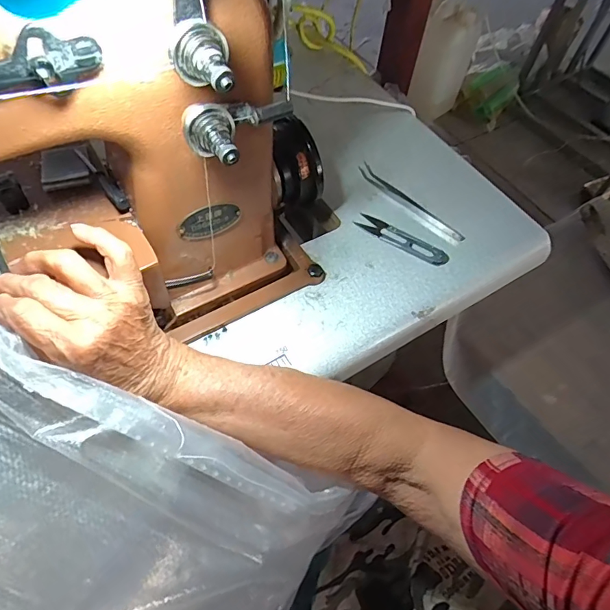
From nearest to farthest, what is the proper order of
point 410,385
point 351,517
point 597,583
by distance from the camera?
point 597,583
point 351,517
point 410,385

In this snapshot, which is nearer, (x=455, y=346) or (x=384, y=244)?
(x=384, y=244)

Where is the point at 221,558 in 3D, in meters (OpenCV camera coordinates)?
(-0.058, 0.176, 0.307)

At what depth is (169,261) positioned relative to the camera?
360 mm

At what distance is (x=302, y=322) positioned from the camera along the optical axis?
41.8cm

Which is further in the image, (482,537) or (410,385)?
(410,385)

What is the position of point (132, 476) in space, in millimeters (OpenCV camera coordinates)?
(-112, 112, 287)

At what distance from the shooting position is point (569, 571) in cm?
22.7

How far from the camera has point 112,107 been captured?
0.247m

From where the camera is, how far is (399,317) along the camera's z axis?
43.0 cm

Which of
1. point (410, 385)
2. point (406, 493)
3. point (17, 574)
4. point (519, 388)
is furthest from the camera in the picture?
point (410, 385)

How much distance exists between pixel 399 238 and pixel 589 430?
37.6cm

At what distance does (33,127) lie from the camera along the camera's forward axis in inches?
9.22

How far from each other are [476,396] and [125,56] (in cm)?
56.6

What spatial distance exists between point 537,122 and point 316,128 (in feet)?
4.749

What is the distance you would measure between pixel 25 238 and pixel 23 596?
235 millimetres

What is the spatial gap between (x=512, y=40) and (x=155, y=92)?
7.579 ft

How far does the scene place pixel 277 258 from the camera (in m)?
0.439

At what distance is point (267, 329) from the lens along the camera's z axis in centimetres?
41.2

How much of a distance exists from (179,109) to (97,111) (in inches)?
1.85

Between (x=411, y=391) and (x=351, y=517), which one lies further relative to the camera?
(x=411, y=391)

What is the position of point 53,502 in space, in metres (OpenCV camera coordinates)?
(-0.159, 0.125, 0.280)

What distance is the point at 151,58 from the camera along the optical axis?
239 mm
